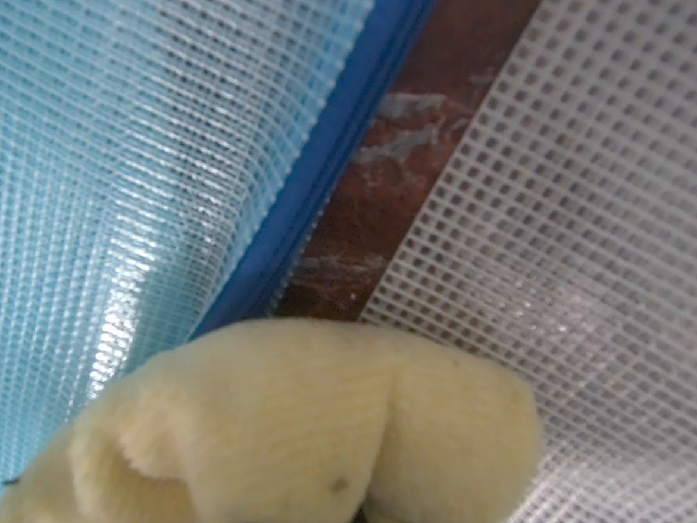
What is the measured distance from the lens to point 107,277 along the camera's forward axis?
0.090 m

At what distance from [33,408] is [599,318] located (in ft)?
0.475

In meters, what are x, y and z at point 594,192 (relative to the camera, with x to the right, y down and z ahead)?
(0.044, -0.012, 0.081)

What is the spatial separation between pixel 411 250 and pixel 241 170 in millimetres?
39

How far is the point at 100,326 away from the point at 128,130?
0.048 metres

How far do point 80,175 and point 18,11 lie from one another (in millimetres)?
31

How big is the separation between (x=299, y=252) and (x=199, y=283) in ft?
0.085

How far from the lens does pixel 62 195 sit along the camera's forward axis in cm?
8.3

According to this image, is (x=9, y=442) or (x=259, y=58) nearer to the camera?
(x=259, y=58)

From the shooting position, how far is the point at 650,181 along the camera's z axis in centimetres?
8.0

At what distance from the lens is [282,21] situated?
0.233 feet

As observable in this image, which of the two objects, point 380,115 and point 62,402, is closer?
point 380,115

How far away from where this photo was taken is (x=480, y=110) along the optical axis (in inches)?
3.03

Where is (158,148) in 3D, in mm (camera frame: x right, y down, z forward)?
(-40, -22, 79)

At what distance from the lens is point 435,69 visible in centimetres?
7.5

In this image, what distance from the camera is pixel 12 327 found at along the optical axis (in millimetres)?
95

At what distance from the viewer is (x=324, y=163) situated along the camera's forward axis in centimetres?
8.0

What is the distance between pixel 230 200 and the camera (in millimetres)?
84

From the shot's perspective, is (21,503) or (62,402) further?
(62,402)

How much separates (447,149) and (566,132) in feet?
0.066

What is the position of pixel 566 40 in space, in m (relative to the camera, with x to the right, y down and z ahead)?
(0.036, -0.035, 0.072)
